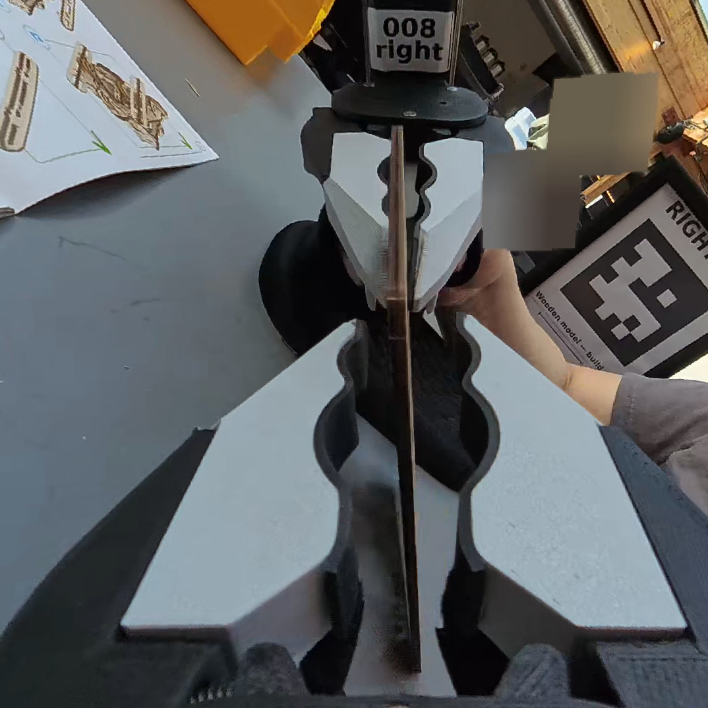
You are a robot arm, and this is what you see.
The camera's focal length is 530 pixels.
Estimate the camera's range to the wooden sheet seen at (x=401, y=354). The camera is 13.3 cm from the wooden sheet seen at (x=401, y=354).
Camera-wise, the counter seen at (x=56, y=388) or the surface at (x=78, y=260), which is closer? The counter seen at (x=56, y=388), I think.
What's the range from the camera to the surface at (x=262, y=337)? Roughly 24.2 cm.
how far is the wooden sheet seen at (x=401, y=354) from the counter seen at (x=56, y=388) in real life About 9.4 cm apart.
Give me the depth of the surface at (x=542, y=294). Roughly 77.0 cm.
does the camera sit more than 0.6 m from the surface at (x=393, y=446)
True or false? False.
